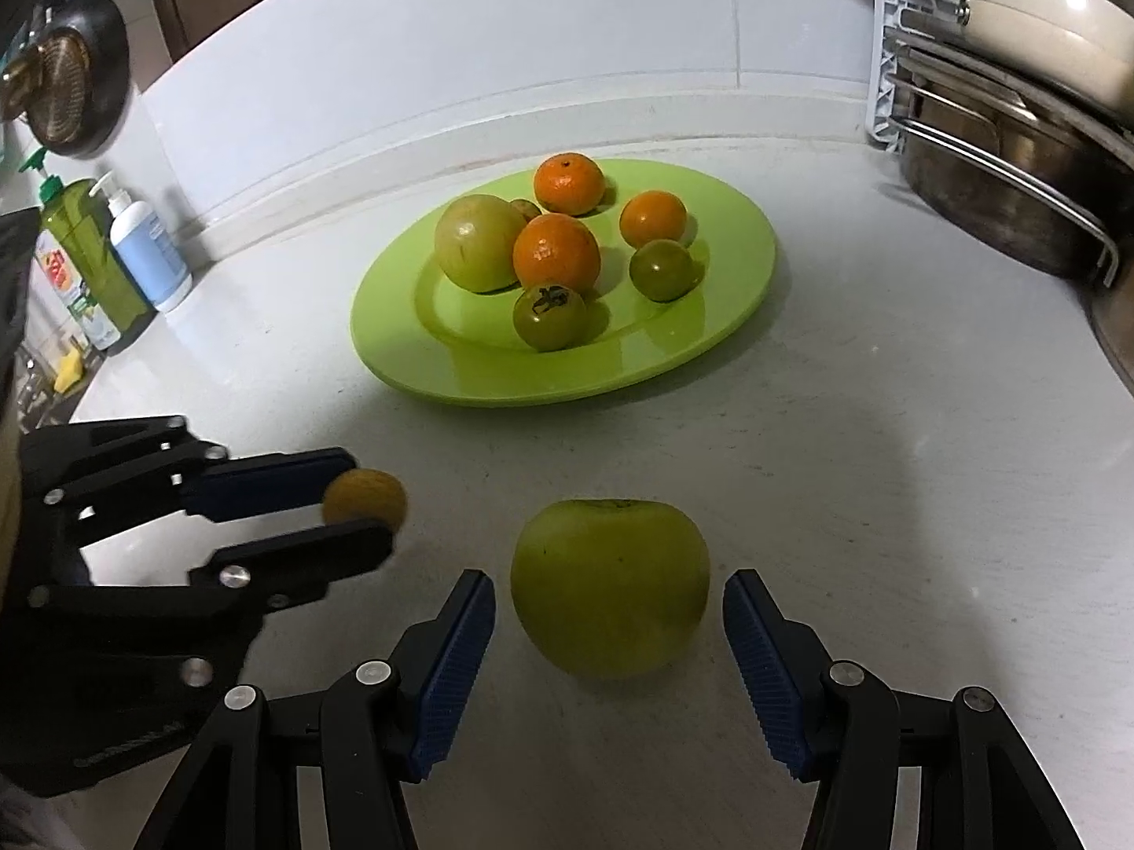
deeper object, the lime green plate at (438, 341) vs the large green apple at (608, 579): The lime green plate
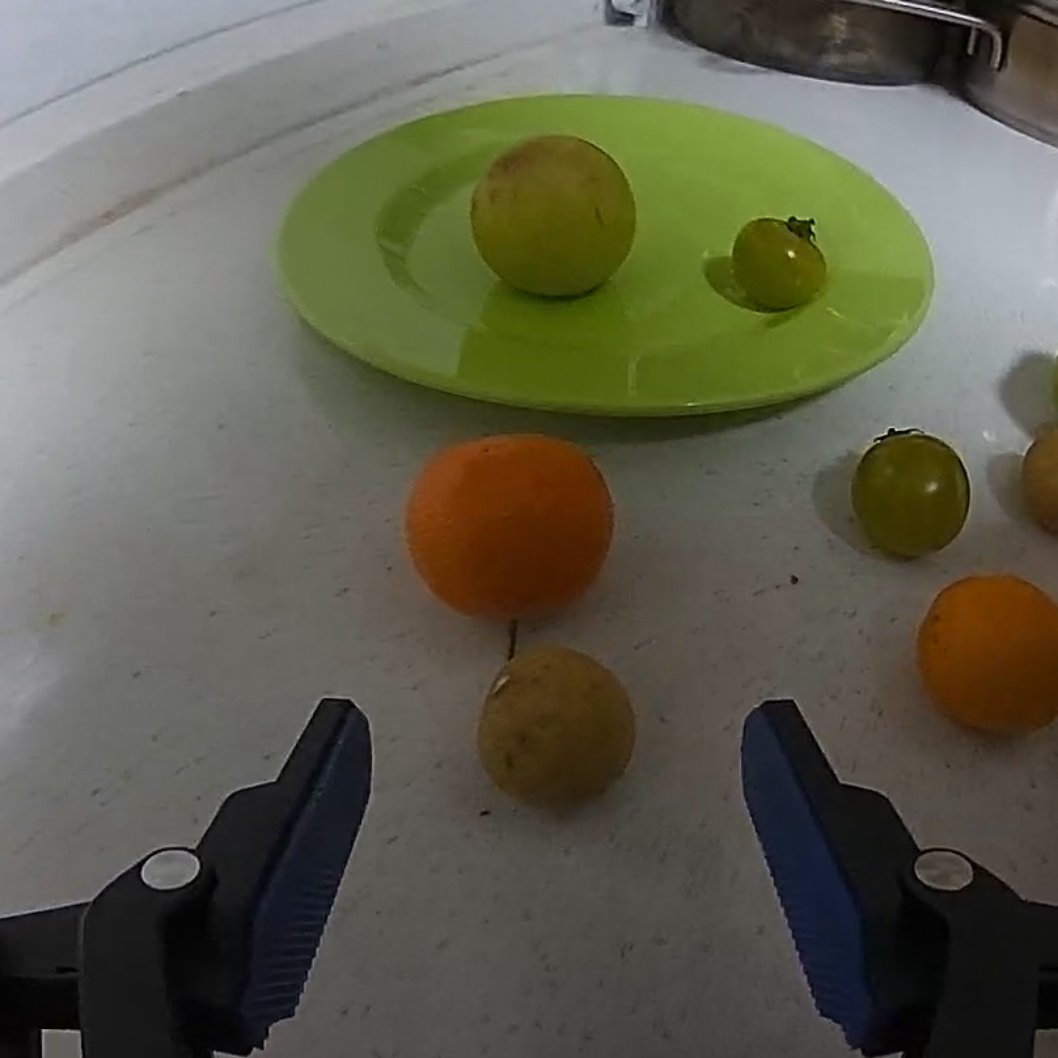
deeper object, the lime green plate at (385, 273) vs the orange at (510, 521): The lime green plate
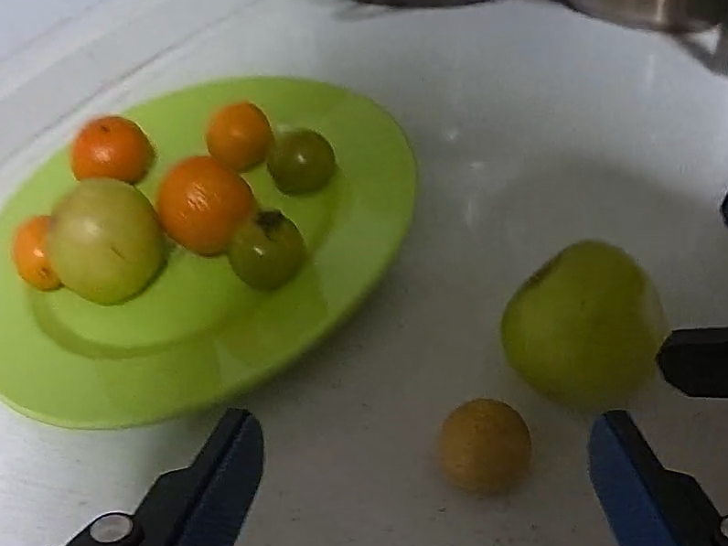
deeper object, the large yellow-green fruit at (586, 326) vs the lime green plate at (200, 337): The lime green plate
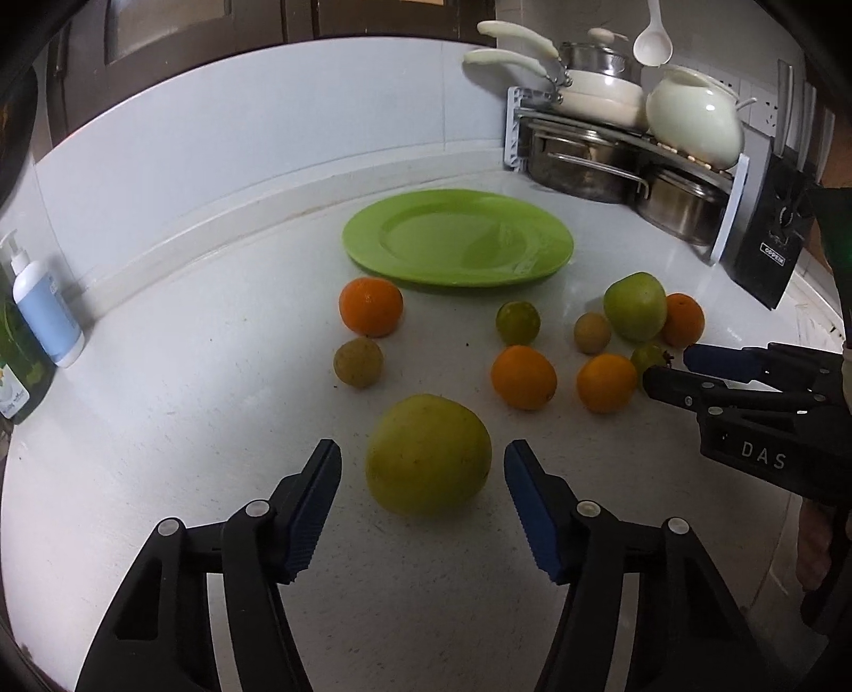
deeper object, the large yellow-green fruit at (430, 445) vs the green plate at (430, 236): The green plate
